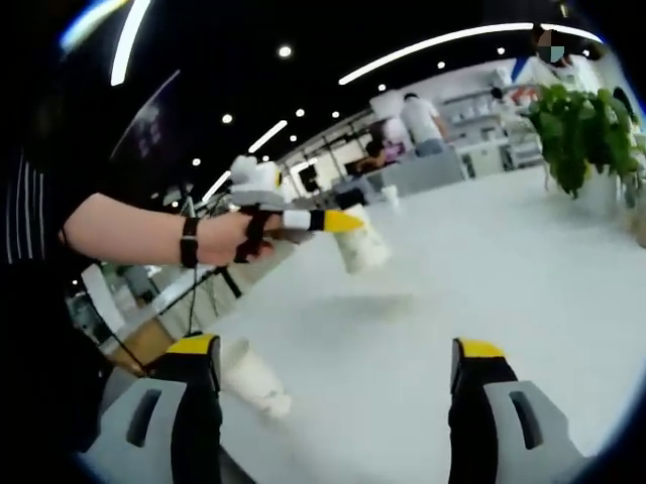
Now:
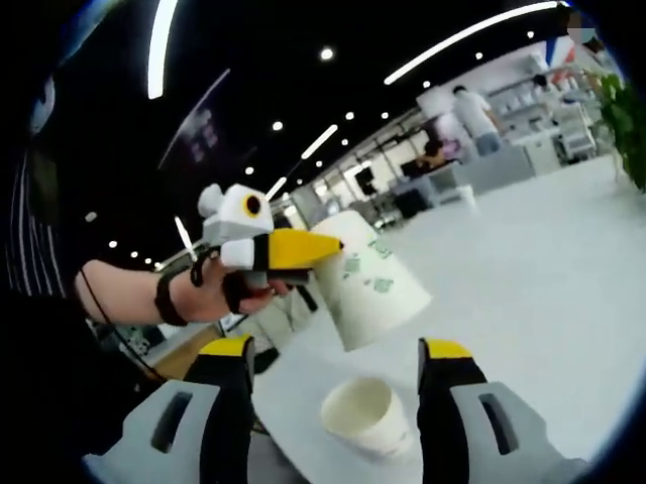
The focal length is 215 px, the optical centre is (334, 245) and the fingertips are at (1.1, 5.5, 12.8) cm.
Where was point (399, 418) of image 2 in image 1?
[261, 373]
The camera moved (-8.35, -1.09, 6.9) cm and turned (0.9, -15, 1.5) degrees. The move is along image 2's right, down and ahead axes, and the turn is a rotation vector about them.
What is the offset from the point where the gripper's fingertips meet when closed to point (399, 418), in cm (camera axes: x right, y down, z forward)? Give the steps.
Same point in image 1: (261, 373)
Lens distortion: too large to triangulate
Estimated depth: about 14.7 cm
Right of the camera: about 6.1 cm
Down from the camera: about 16.4 cm
From the fingertips = (right, down, depth) - fingertips = (6.1, 16.4, 14.7) - (1.1, 5.5, 12.8) = (5.0, 10.9, 1.9) cm
Would the fingertips close on that exact spot? no
